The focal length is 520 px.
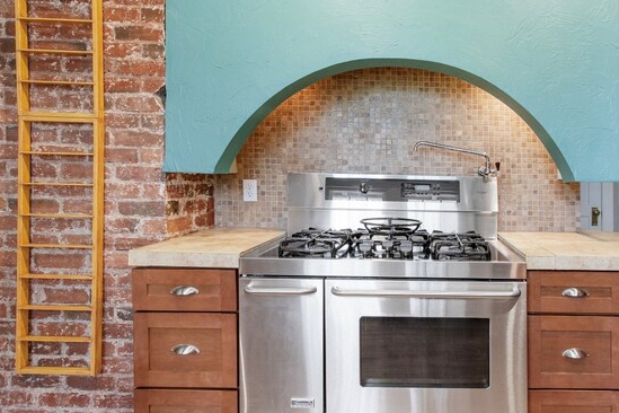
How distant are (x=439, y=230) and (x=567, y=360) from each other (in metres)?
0.86

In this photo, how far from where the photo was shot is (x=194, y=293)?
6.12 feet

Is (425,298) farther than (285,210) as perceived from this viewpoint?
No

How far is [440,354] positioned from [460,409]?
7.9 inches

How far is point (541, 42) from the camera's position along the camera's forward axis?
6.92 feet

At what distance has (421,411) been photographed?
70.9 inches

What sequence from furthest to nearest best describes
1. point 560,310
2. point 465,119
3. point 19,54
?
point 465,119
point 19,54
point 560,310

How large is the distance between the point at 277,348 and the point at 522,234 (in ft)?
4.39

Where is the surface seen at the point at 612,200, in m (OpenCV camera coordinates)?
(2.72, -0.06, 4.57)

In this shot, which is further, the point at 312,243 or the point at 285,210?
the point at 285,210

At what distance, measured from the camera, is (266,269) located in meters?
1.85

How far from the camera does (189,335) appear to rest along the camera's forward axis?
6.15 ft

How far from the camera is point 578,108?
2.09 metres

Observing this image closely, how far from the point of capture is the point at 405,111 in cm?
258

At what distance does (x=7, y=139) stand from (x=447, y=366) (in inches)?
77.9

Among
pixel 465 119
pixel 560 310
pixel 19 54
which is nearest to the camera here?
pixel 560 310

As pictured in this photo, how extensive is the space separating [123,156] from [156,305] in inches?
26.6

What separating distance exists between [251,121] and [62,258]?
0.98 metres

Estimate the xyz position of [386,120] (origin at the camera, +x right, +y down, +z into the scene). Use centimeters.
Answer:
(38, -43, 259)

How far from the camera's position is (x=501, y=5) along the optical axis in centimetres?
213

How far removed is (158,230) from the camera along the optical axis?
2.17 metres

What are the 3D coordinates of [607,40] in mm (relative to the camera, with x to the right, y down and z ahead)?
(1210, -676, 2085)

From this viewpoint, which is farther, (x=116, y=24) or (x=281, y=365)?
(x=116, y=24)
